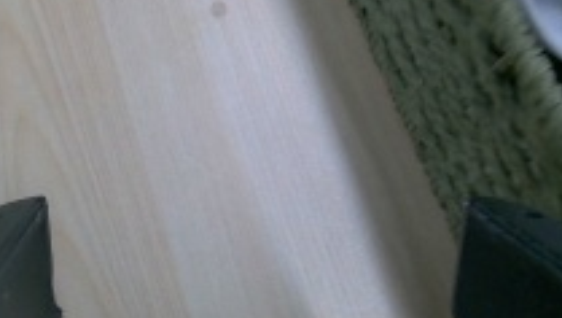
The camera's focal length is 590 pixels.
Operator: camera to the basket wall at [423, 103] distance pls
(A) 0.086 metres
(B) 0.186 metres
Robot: B
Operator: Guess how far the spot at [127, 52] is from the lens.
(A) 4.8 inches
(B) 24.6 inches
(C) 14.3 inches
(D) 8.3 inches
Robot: D
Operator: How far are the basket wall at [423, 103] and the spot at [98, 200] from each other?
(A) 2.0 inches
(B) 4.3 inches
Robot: B
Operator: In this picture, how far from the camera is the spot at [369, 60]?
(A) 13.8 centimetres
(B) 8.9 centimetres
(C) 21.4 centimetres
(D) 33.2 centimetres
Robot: C
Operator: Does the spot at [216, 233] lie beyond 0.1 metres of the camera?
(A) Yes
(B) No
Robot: A
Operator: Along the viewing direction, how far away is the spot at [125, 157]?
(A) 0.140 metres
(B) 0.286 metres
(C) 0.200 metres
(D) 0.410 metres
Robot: C
